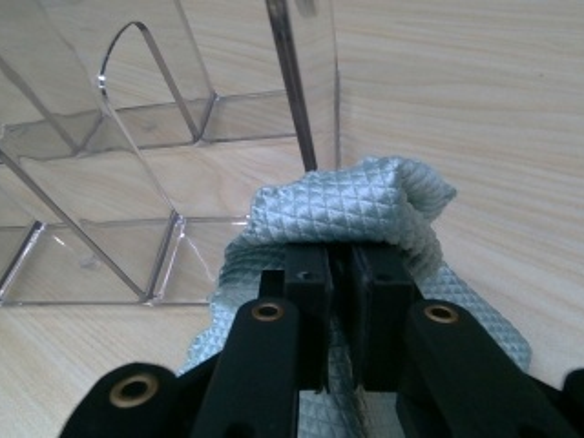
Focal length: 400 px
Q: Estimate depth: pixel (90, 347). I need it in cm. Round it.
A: ~16 cm.
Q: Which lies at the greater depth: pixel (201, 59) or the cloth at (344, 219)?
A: Pixel (201, 59).
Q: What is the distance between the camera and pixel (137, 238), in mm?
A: ~196 mm.
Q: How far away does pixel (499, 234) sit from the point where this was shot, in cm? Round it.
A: ~16 cm.
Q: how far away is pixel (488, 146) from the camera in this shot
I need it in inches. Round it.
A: ~8 in.
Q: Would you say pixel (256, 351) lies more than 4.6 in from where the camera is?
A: No.
